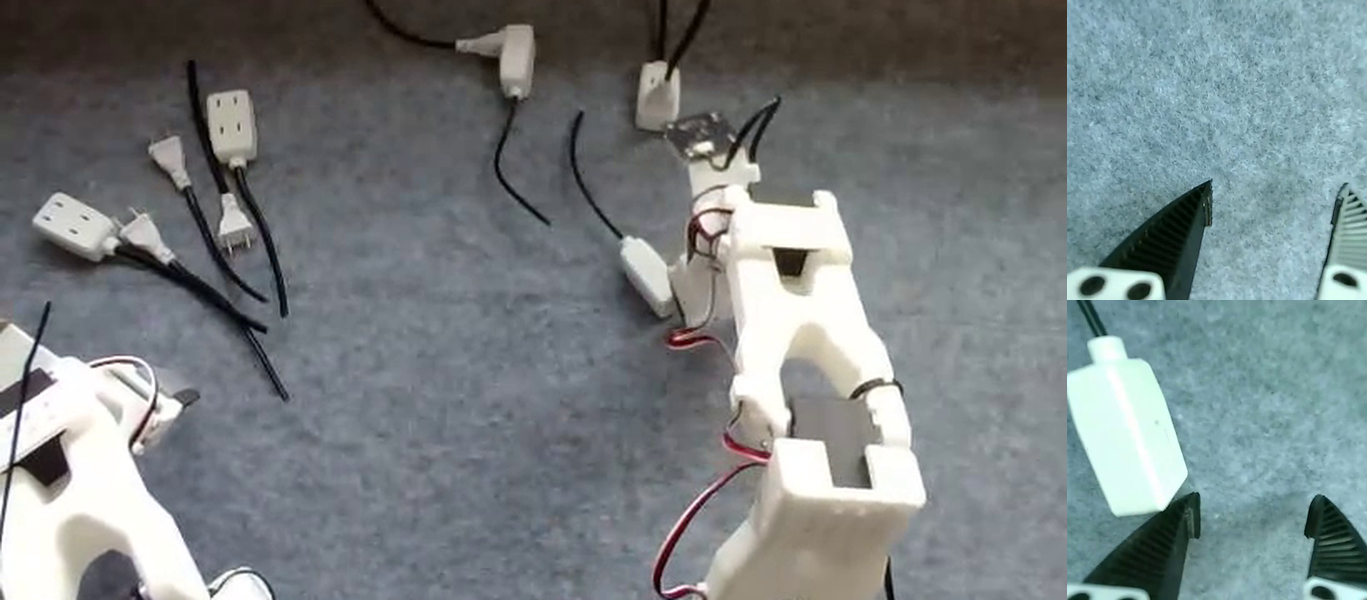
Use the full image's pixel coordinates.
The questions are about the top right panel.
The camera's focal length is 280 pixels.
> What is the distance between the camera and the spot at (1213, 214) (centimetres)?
13.5
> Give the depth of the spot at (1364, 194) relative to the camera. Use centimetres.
13.3
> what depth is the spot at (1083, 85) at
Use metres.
0.120
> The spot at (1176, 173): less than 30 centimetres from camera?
Yes.
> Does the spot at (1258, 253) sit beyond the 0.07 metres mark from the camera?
Yes.
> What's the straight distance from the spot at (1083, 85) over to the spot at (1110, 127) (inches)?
0.8
